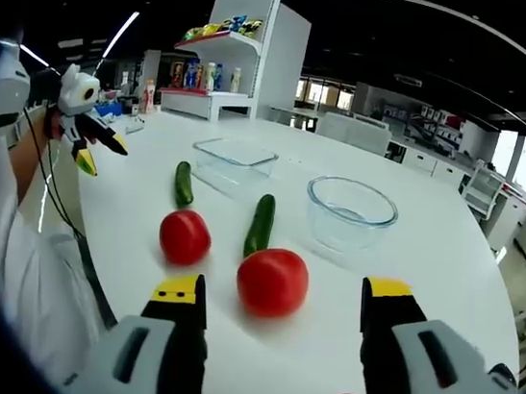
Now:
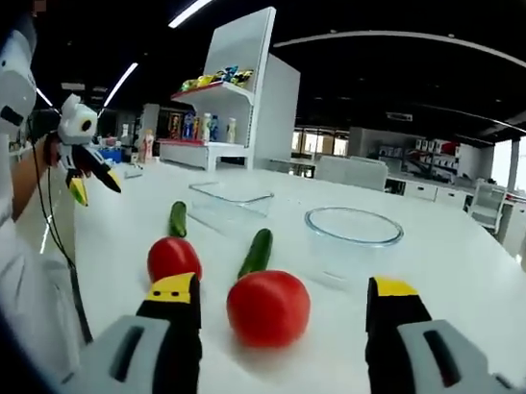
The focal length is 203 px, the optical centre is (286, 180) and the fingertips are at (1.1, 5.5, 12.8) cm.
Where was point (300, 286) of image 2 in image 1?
[301, 265]
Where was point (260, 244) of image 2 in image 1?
[263, 213]
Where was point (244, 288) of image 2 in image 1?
[252, 266]
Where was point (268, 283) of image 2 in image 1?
[273, 262]
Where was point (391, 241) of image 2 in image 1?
[386, 223]
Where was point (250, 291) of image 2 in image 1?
[257, 269]
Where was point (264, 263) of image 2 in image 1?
[268, 233]
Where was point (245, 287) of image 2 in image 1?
[253, 265]
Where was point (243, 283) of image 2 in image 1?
[251, 261]
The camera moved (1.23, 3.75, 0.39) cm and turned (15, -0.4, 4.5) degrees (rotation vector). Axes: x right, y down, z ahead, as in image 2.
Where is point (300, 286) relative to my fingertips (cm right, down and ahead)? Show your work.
Same point in image 1: (301, 265)
Lens distortion: too large to triangulate
Estimated depth ≈ 15.6 cm
Right of the camera ≈ 1.2 cm
Down from the camera ≈ 9.0 cm
From the fingertips = (right, down, depth) - fingertips = (1.2, 9.0, 15.6) - (1.1, 5.5, 12.8) = (0.1, 3.5, 2.8) cm
Between the fingers? no
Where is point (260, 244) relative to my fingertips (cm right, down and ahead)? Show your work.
Same point in image 1: (263, 213)
Lens distortion: too large to triangulate
Estimated depth ≈ 28.6 cm
Right of the camera ≈ -3.9 cm
Down from the camera ≈ 9.4 cm
From the fingertips = (right, down, depth) - fingertips = (-3.9, 9.4, 28.6) - (1.1, 5.5, 12.8) = (-5.0, 3.9, 15.8) cm
Between the fingers? no
